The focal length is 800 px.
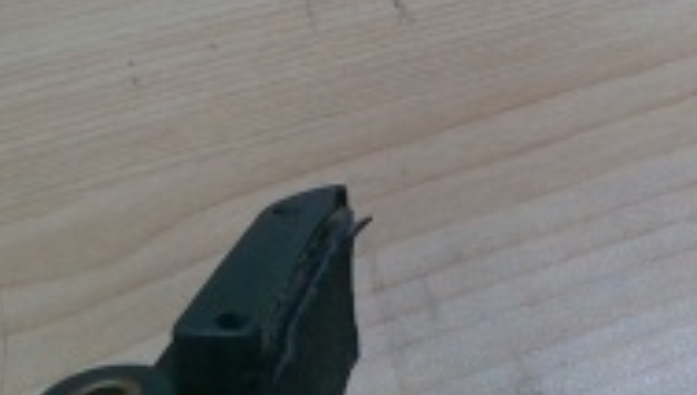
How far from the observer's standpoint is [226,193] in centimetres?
17.4

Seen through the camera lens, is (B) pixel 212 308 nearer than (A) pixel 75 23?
Yes

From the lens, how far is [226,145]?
0.18 metres

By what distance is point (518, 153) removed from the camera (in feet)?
0.54

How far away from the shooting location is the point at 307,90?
0.602 ft

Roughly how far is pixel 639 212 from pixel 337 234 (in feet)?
0.27

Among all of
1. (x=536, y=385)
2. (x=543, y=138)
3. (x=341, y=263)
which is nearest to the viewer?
(x=341, y=263)

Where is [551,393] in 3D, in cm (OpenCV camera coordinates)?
(3.6, 3.5, 14.0)

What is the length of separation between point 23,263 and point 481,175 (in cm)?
9.5

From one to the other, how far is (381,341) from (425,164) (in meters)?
0.04

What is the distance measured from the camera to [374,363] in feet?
0.49

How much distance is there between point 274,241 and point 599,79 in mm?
108

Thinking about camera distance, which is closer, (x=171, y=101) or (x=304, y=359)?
(x=304, y=359)

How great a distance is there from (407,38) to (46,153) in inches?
3.29

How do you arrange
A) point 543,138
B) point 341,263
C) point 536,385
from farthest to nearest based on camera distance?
point 543,138 > point 536,385 > point 341,263

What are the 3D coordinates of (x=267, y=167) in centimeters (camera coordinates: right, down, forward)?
(-1.6, -0.6, 17.5)

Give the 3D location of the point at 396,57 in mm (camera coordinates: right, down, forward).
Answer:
(11, -32, 184)

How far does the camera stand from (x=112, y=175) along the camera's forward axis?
181 millimetres

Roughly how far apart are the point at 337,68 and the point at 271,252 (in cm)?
10.5

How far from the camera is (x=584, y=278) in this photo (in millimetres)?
149

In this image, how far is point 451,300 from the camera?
152 millimetres

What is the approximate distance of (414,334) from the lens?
150mm

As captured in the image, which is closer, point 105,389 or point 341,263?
point 105,389
